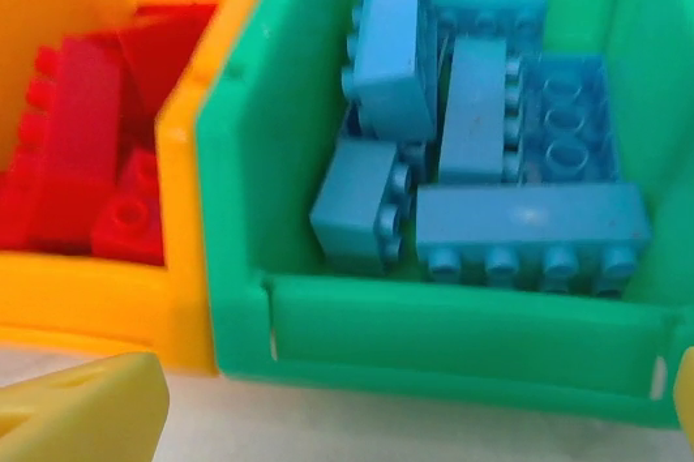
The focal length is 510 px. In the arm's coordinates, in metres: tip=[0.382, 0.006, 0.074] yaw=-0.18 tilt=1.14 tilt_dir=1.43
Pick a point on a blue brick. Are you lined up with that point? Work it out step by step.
Blue brick: pixel (483, 129)
Where the gripper would land, going straight down: (439, 450)
Offset right in the picture ≈ 0.020 m
Offset up in the picture ≈ 0.082 m
Picture right, in the arm's axes = (cos(yaw), sin(yaw)) = (cos(-0.18), sin(-0.18)) = (0.984, -0.179)
Picture up, in the arm's axes = (-sin(yaw), cos(yaw)) = (0.179, 0.984)
Move = offset right × picture right + offset up × picture up = 0.020 × (0.984, -0.179) + 0.082 × (0.179, 0.984) = (0.034, 0.077) m
New position = tip + move = (0.382, 0.006) + (0.034, 0.077) = (0.416, 0.083) m
Length of the move = √(0.034² + 0.077²) = 0.084 m
Lined up (within 0.02 m)? 0.084 ≥ 0.02, so no
